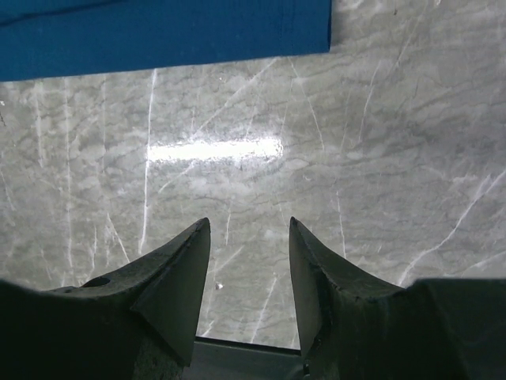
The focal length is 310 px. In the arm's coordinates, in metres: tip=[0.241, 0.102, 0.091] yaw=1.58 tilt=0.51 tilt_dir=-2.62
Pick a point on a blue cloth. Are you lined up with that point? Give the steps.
Blue cloth: pixel (50, 37)
Where the gripper would land: (284, 167)
Offset right in the image ≈ -0.171 m
Offset up in the image ≈ 0.086 m
Image right, in the arm's axes = (cos(yaw), sin(yaw)) = (cos(1.58), sin(1.58)) = (-0.009, 1.000)
Image up, in the arm's axes = (-sin(yaw), cos(yaw)) = (-1.000, -0.009)
Move = offset right * image right + offset up * image up = -0.171 * (-0.009, 1.000) + 0.086 * (-1.000, -0.009) = (-0.084, -0.172) m
Goal = tip + move = (0.241, 0.102) + (-0.084, -0.172) = (0.157, -0.070) m
Distance to move = sqrt((-0.084)^2 + (-0.172)^2) = 0.191 m
Lined up (within 0.02 m)? 0.191 >= 0.02, so no
